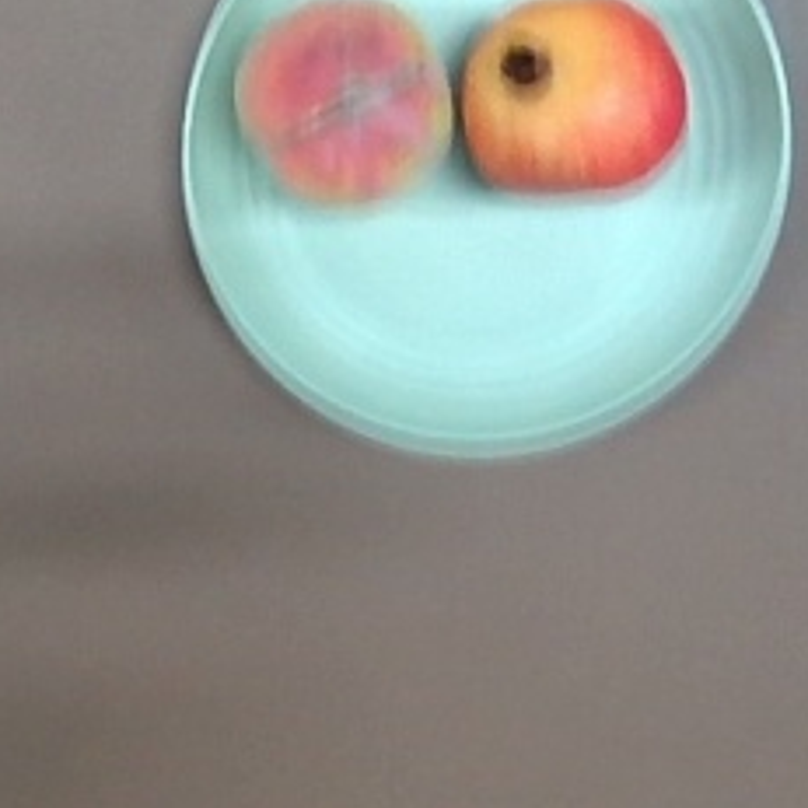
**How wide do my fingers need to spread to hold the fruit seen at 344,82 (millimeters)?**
approximately 66 mm

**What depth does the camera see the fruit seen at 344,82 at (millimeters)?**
approximately 451 mm

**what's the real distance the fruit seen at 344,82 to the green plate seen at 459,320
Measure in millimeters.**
approximately 125 mm

